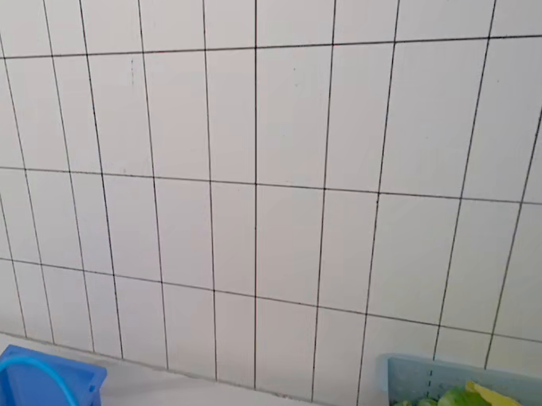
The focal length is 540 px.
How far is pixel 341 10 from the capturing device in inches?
23.49

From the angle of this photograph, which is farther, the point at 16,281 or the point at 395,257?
the point at 16,281

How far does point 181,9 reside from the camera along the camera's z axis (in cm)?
61.3

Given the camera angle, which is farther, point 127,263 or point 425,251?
point 127,263

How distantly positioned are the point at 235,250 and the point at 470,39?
338 mm

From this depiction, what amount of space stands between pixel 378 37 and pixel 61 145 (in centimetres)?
41.3

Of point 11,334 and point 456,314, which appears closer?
point 456,314

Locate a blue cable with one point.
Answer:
[40, 358]

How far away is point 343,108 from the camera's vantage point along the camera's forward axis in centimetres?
64.0

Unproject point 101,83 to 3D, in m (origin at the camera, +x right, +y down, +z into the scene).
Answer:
(-0.217, -0.145, 0.665)

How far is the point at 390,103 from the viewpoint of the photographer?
0.631m

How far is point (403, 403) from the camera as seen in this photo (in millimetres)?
738

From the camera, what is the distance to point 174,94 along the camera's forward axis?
2.158ft

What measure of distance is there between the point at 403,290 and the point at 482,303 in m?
0.078

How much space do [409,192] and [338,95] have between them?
12.8 cm

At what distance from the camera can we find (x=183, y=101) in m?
0.660

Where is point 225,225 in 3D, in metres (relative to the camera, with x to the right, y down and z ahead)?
(-0.065, 0.028, 0.727)

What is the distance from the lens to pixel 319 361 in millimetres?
791
